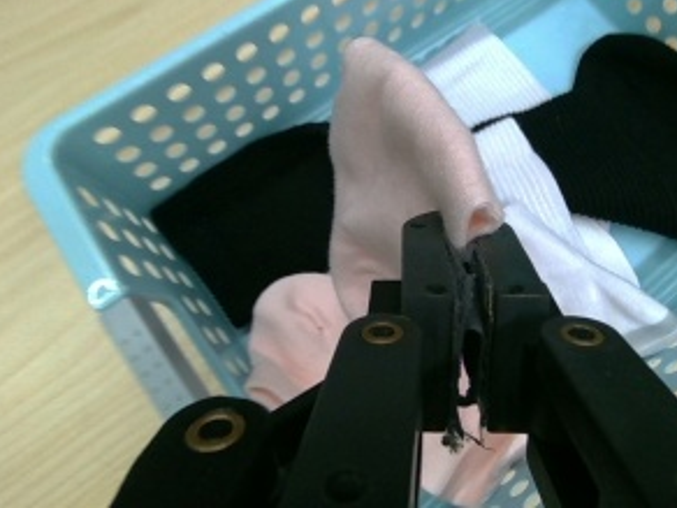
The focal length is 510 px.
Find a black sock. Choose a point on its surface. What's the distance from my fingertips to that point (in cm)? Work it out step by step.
Where the fingertips would meet: pixel (453, 263), depth ~ 11.4 cm
Black sock: pixel (244, 223), depth ~ 24.0 cm
Ahead = object depth - fingertip depth = 24.0 - 11.4 = 12.6 cm
Right of the fingertips ~ -8.9 cm
Down from the fingertips ~ -1.0 cm
Straight-line distance = sqrt(ahead**2 + right**2 + down**2) = sqrt(12.6**2 + (-8.9)**2 + (-1.0)**2) = 15.5 cm
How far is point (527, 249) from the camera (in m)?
0.218
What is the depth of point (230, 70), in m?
0.200
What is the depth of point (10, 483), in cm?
21.6
